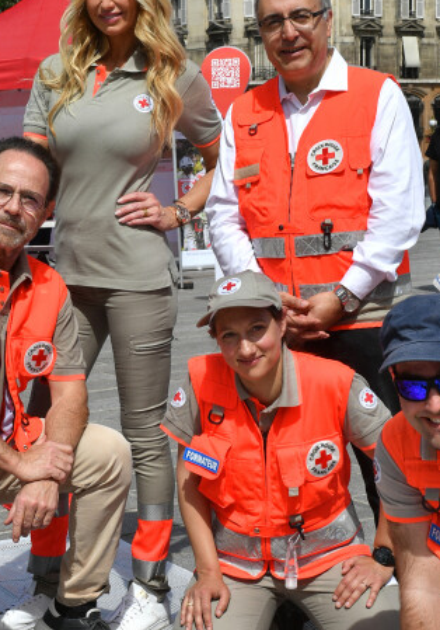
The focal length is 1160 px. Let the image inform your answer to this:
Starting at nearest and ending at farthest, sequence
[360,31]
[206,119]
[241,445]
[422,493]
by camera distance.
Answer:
[422,493]
[241,445]
[206,119]
[360,31]

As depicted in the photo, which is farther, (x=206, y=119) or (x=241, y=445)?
(x=206, y=119)

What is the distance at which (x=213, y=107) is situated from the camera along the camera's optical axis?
13.6ft

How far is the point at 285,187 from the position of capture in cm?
359

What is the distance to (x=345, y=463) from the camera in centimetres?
345

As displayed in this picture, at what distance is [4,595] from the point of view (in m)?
4.14

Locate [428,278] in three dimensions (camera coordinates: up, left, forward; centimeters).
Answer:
(42, -245, 1385)

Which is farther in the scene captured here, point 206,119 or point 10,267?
point 206,119

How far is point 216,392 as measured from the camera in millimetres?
3368

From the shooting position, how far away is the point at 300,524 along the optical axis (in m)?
3.35

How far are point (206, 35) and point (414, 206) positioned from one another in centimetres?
5584

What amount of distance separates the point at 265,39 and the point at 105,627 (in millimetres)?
1870

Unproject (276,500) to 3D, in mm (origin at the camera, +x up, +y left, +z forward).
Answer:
(-532, -163, 3314)

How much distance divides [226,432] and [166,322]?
66cm

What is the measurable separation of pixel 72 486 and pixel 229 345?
2.45ft

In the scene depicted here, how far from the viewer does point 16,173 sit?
333cm

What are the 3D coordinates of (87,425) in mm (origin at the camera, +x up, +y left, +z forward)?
(-351, 419, 3634)

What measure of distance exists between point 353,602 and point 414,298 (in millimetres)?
1195

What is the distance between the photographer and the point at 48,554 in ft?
12.5

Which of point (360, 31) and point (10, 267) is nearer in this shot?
point (10, 267)

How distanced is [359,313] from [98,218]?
2.94 feet

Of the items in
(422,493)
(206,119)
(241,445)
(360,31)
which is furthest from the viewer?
(360,31)

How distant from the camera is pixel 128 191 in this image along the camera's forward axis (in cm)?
380
